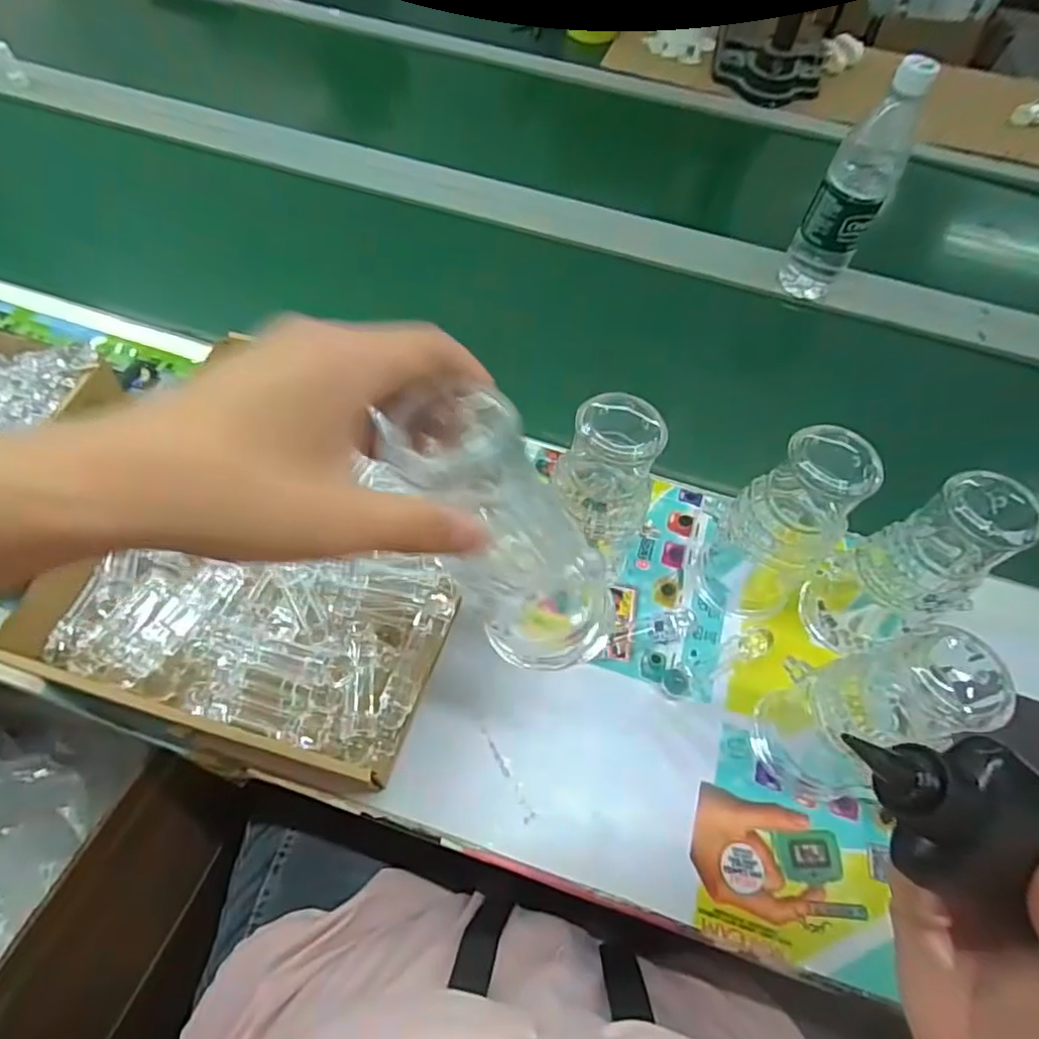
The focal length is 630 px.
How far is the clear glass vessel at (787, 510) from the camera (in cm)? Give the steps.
Edge pixels: (864, 438), (709, 604)
Physical size ≈ 16.1 cm
Apparent size = √((864 - 709)² + (604 - 438)²) = 227 px
Distance from the camera = focal length × physical size / apparent size = 630 × 16.1 / 227 = 44.7 cm
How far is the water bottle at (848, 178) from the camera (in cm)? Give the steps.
Edge pixels: (924, 55), (800, 299)
Physical size ≈ 27.4 cm
Apparent size = √((924 - 800)² + (299 - 55)²) = 274 px
Distance from the camera = focal length × physical size / apparent size = 630 × 27.4 / 274 = 63.0 cm
